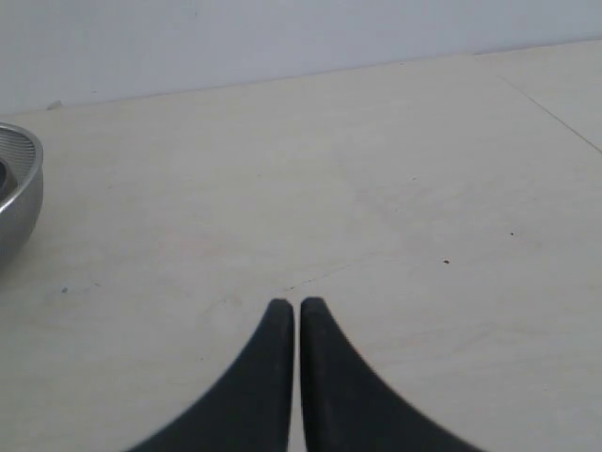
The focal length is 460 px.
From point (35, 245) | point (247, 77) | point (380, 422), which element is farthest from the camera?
point (247, 77)

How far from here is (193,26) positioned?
1.961 ft

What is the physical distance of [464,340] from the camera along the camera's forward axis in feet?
1.024

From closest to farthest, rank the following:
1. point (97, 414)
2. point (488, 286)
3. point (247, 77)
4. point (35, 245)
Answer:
point (97, 414)
point (488, 286)
point (35, 245)
point (247, 77)

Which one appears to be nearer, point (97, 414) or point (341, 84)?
point (97, 414)

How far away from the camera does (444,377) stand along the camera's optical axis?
0.292 metres

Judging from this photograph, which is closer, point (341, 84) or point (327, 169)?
point (327, 169)

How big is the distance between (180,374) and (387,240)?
19.5cm

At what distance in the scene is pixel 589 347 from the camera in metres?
0.302

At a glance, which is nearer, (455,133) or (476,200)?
(476,200)

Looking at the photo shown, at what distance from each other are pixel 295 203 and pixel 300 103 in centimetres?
22.4

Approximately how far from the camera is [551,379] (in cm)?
28.6

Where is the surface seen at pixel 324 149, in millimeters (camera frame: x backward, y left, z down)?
(-523, -28, -64)

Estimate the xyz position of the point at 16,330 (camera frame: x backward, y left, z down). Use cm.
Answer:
(-34.4, 20.8, 9.2)

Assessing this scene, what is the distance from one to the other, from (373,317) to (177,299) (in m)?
0.150

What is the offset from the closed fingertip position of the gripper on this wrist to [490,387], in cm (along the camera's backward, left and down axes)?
(-16.4, -11.6, 7.8)

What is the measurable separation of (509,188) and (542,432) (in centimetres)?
24.0

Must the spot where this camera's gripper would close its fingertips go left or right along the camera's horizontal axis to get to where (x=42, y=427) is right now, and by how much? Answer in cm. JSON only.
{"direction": "left", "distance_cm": 15.5}

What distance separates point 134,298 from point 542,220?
1.137 feet

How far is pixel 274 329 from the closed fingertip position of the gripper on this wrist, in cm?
2.4

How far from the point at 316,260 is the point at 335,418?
0.315 m

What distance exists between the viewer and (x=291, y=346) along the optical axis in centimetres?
9.4

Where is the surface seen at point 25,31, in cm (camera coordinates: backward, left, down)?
(-56.3, 33.0, -21.0)

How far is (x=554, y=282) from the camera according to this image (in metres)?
0.349

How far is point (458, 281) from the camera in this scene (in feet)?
1.163

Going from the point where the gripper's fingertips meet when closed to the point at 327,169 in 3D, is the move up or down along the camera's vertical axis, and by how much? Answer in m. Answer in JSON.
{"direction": "up", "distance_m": 0.070}

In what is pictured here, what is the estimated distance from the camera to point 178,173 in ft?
1.646
